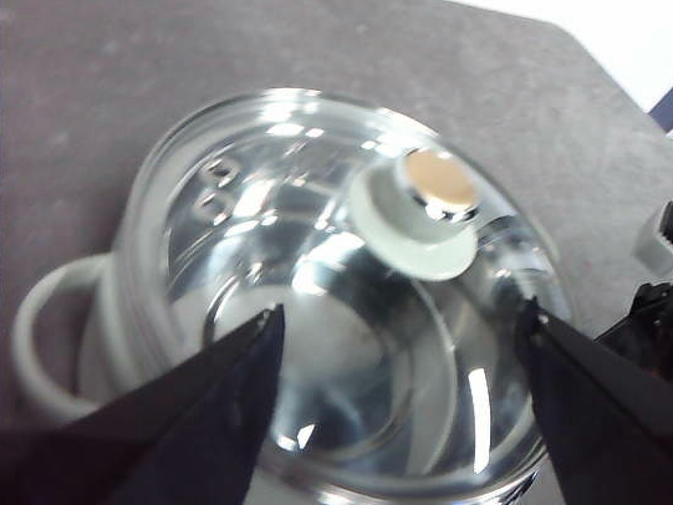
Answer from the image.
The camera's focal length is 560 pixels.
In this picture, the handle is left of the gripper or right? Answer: Pretty sure it's left.
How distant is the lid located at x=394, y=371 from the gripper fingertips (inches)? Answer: roughly 10.6 inches
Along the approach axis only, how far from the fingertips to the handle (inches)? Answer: The handle: 1.8 inches.
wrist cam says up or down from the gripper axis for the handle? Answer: I'd say down.
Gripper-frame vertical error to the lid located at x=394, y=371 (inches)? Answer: Move 6.7 inches down.
